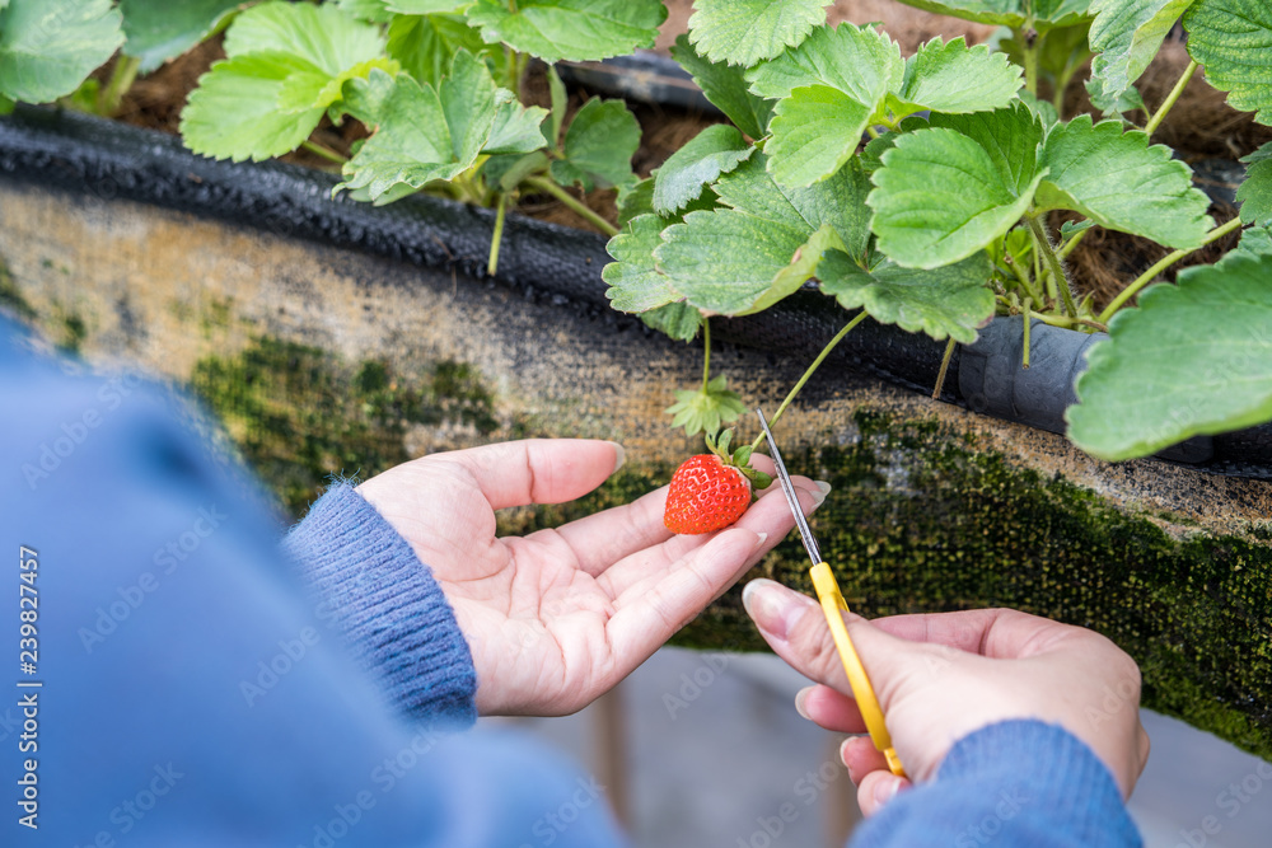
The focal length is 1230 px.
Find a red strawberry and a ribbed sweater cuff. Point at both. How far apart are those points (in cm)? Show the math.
Red strawberry: at (711, 488), depth ≈ 41.1 cm
Ribbed sweater cuff: at (387, 608), depth ≈ 40.6 cm
Difference in the image plane ≈ 11.5 cm
Depth difference = 41.1 - 40.6 = 0.5 cm
Total distance = √(difference in the image plane² + depth difference²) = √(11.5² + 0.5²) = 11.5 cm
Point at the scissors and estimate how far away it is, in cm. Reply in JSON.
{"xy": [837, 618], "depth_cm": 37.9}
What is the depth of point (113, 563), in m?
0.36
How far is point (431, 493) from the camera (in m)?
0.44
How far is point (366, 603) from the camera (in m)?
0.41
